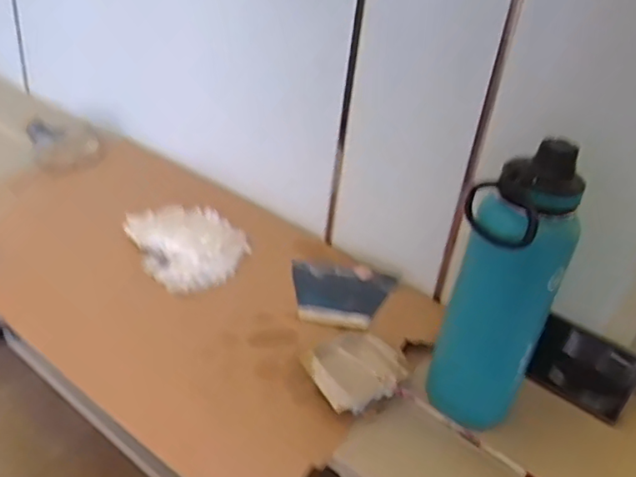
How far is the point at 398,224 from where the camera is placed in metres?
0.84

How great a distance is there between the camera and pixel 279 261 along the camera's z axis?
80.5cm

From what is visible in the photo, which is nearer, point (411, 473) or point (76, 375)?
point (411, 473)

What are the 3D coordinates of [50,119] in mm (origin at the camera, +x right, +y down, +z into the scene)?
(-467, -207, 1064)

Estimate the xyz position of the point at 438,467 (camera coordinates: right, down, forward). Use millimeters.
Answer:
(112, 215, 577)

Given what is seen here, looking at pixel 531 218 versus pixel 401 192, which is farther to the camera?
pixel 401 192

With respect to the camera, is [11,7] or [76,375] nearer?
[76,375]

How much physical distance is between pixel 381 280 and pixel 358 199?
0.12 metres

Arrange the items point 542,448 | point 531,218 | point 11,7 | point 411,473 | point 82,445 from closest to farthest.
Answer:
point 531,218, point 411,473, point 542,448, point 82,445, point 11,7

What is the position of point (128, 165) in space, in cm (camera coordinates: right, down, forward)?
(-28.8, -11.1, 92.9)

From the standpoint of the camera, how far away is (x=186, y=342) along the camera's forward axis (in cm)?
70.0

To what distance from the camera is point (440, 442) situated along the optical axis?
1.948 ft

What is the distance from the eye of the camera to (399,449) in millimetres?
590

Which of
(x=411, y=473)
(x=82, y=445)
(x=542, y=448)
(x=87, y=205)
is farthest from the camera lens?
(x=82, y=445)

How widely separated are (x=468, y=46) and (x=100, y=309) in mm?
525

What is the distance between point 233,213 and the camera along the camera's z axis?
34.55 inches

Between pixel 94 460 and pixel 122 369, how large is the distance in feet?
1.42

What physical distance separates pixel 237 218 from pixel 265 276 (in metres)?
0.13

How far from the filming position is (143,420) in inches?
25.09

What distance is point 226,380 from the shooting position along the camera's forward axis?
0.66m

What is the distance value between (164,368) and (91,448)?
1.502 ft

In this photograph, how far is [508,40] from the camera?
0.45 metres

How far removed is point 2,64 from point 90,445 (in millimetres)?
785
